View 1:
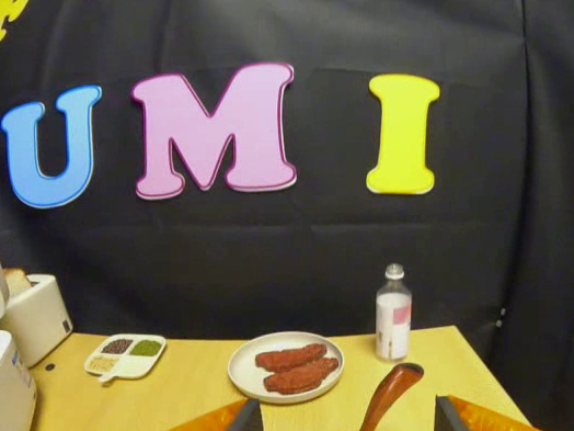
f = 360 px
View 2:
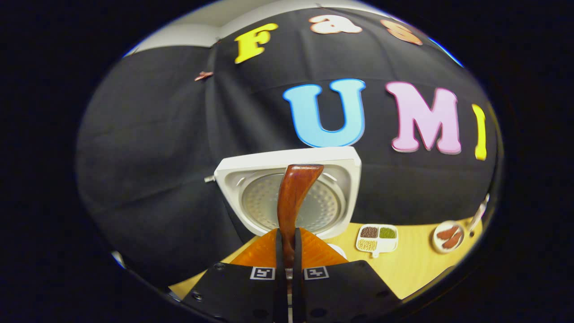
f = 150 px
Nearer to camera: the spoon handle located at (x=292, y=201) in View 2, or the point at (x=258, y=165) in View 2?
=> the spoon handle located at (x=292, y=201) in View 2
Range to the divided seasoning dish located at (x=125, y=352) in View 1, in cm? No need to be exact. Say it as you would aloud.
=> sixty-two centimetres
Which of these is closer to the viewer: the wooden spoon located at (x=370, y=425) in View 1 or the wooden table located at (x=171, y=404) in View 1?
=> the wooden spoon
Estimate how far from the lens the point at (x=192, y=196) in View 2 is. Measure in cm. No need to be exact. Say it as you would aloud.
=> eighty-one centimetres
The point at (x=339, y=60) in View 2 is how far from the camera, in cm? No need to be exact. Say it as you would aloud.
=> forty-two centimetres
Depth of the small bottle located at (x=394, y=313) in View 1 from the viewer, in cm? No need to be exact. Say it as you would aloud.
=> fifty centimetres
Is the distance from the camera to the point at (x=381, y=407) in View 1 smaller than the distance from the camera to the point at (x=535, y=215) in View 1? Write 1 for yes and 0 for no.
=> 1
